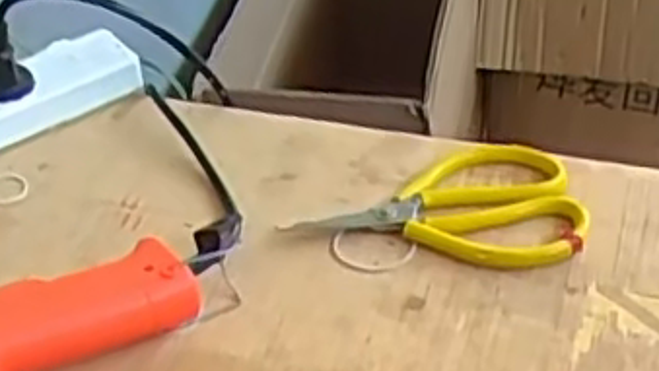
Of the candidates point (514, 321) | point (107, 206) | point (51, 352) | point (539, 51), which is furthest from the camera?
point (539, 51)

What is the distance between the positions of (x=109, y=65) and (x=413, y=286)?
0.266 m

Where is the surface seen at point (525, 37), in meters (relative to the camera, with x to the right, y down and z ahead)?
(0.258, -0.194, 1.503)

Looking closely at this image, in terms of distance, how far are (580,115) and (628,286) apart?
1.021 metres

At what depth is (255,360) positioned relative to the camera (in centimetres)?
55.4

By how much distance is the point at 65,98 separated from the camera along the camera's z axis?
27.94 inches

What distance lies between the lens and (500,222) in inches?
24.81

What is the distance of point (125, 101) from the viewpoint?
2.398 ft

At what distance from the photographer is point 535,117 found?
159.7 cm

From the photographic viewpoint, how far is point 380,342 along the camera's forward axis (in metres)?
0.558

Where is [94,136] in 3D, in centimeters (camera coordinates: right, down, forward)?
(-14.9, -3.1, 70.4)

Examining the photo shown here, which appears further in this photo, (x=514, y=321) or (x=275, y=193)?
(x=275, y=193)

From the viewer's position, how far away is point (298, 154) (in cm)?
68.0

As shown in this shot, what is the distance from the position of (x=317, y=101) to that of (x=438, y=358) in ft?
2.117

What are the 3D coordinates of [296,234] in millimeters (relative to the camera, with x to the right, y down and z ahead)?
(-18, 27, 625)

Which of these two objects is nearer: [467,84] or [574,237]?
[574,237]

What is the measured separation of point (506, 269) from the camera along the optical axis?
60.3 cm

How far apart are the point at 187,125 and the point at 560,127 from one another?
39.27 inches

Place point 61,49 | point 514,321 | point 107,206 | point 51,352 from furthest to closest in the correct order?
1. point 61,49
2. point 107,206
3. point 514,321
4. point 51,352

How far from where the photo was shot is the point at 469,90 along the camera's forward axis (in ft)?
5.018

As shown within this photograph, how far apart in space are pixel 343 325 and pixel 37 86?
10.36 inches

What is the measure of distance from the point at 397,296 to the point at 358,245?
0.140ft

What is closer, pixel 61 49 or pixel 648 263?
pixel 648 263
